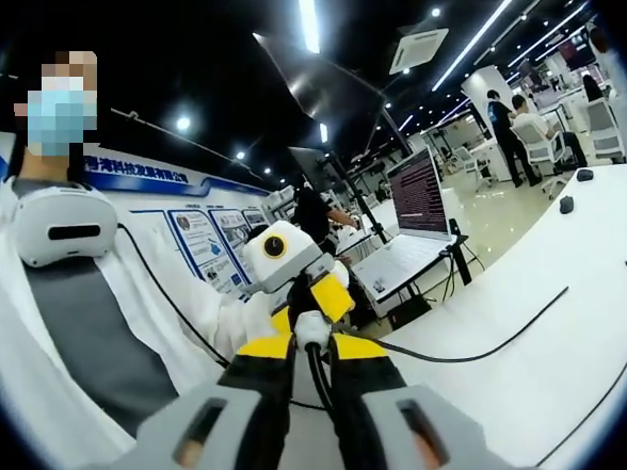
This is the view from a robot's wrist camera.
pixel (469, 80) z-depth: 3.78 metres
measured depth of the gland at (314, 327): 0.12 metres
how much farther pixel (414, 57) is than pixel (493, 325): 1.99 metres
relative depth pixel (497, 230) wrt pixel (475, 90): -1.83 metres
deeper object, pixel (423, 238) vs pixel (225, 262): pixel (225, 262)
